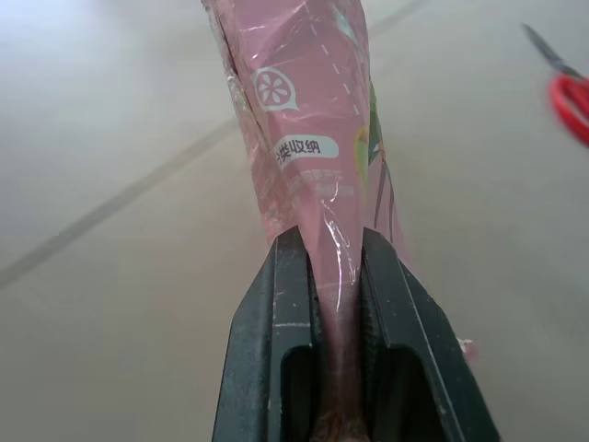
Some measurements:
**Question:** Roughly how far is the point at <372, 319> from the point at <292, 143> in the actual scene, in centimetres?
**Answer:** 4.5 centimetres.

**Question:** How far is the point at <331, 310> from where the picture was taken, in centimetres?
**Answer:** 6.7 centimetres.

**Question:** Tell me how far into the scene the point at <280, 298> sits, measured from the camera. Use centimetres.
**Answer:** 6.3 centimetres.

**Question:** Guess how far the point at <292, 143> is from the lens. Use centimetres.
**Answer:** 8.5 centimetres.

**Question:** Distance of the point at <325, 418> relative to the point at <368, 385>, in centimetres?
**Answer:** 1.1 centimetres.

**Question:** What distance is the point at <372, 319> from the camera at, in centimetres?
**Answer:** 6.1 centimetres.

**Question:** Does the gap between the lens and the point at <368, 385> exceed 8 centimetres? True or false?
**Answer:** False.

